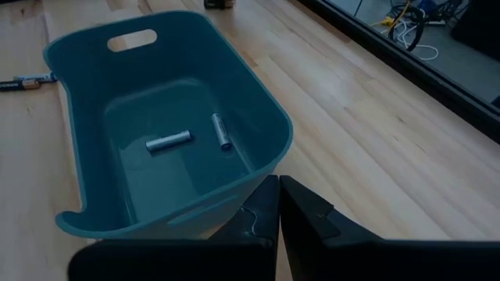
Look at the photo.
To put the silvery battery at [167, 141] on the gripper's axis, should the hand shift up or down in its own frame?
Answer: The gripper should go down.
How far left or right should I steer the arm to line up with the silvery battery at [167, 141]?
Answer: Something like 9.3 cm to the left.
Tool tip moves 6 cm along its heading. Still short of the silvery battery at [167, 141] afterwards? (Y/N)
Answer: Y
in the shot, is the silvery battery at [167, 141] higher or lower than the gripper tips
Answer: In the shot, the silvery battery at [167, 141] appears higher than the gripper tips.
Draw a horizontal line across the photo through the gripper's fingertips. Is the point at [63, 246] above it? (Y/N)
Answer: N.
